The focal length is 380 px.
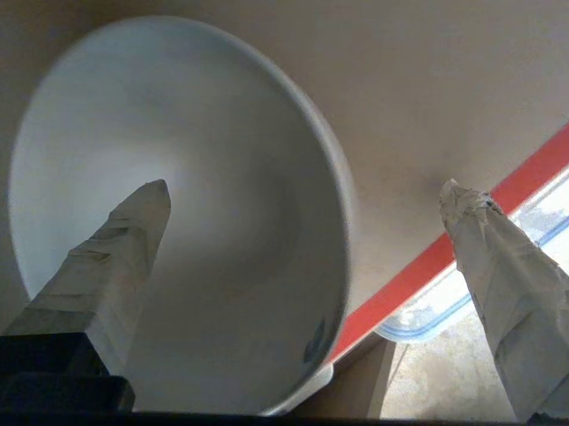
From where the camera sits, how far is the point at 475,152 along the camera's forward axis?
0.394 feet

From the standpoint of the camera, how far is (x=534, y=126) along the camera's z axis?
11.4 cm

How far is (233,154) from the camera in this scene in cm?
13.8

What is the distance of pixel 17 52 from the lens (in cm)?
19.6

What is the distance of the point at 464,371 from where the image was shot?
0.611 meters

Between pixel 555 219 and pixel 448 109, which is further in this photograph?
pixel 555 219

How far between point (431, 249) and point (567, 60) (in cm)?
6.8

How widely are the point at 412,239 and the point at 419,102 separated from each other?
4.6cm

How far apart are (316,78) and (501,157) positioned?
0.064 m

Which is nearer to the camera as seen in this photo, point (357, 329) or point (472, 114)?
point (472, 114)

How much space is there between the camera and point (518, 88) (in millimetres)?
113

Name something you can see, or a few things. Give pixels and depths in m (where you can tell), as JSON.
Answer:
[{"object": "dish", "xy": [229, 178], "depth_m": 0.138}, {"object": "bowl", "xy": [182, 207]}]

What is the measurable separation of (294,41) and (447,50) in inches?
1.94

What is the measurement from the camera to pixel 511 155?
11.7cm

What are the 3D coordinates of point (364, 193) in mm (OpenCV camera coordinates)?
(28, -7, 134)

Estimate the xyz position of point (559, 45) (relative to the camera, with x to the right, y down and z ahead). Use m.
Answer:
(0.078, -0.048, 0.108)

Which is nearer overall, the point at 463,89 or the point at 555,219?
the point at 463,89

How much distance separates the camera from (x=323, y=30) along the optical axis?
0.126m
